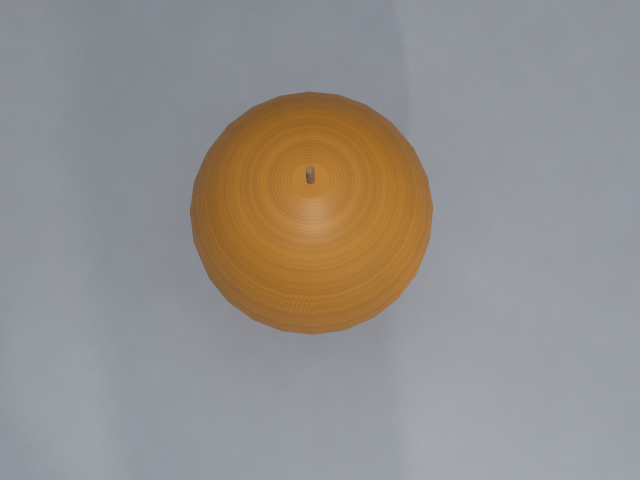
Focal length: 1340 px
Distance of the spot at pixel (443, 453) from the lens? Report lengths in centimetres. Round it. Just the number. 45
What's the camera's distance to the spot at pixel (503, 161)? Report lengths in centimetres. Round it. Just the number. 47
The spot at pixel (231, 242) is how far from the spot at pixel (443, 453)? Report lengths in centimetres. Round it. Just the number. 11
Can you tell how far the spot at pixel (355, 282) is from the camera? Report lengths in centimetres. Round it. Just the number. 40
